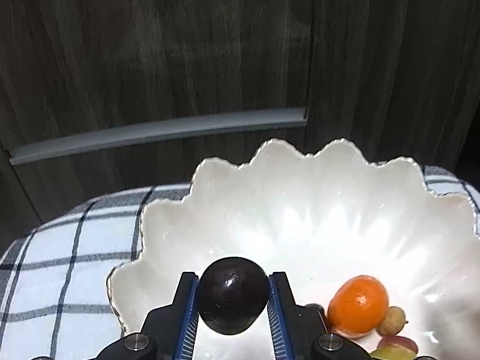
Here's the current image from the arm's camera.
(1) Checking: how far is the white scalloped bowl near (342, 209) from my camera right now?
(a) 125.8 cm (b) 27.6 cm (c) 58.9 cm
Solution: b
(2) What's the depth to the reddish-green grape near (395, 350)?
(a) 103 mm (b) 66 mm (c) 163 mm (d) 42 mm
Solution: c
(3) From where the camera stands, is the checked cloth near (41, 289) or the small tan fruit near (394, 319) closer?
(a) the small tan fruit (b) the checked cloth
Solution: a
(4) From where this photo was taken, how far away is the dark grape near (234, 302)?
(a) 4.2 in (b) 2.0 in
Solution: a
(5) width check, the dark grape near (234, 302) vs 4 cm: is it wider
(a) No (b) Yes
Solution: a
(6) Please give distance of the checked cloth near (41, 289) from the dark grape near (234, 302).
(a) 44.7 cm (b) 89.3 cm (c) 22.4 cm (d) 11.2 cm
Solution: c
